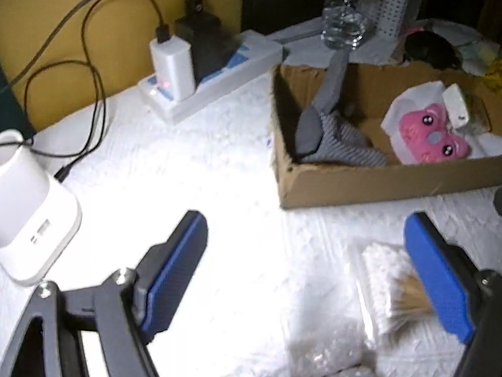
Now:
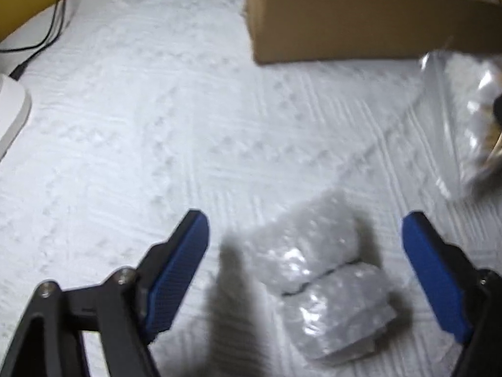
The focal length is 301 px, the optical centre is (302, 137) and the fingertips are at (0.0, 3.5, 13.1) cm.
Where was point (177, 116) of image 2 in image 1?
[218, 249]
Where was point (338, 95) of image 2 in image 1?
[346, 238]
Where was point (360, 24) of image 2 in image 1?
[367, 187]
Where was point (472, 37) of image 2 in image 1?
[459, 180]
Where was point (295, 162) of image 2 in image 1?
[313, 294]
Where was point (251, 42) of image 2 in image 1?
[278, 190]
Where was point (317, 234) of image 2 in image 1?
[336, 348]
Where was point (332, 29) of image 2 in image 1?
[344, 190]
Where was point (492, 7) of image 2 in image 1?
[477, 161]
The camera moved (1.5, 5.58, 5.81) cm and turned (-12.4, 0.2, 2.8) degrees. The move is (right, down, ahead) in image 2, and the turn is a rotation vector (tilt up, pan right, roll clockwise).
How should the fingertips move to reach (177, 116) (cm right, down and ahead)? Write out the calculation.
Same point in image 1: (218, 249)
Lens distortion: too large to triangulate
Estimated depth ≈ 17.0 cm
Right of the camera ≈ -7.6 cm
Down from the camera ≈ -1.3 cm
Offset = (right, down, depth) - fingertips = (-7.6, -1.3, 17.0) - (0.0, 3.5, 13.1) = (-7.6, -4.8, 3.9) cm
Is that point where the fingertips would close? no
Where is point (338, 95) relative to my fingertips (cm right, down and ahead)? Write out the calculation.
Same point in image 1: (346, 238)
Lens distortion: too large to triangulate
Estimated depth ≈ 19.1 cm
Right of the camera = (x - centre x) · depth / focal length = (338 - 302) · 19.1 / 301 = 2.3 cm
Down from the camera = (y - centre y) · depth / focal length = (95 - 137) · 19.1 / 301 = -2.7 cm
Offset = (right, down, depth) - fingertips = (2.3, -2.7, 19.1) - (0.0, 3.5, 13.1) = (2.3, -6.2, 6.0) cm
Is that point where the fingertips would close? no
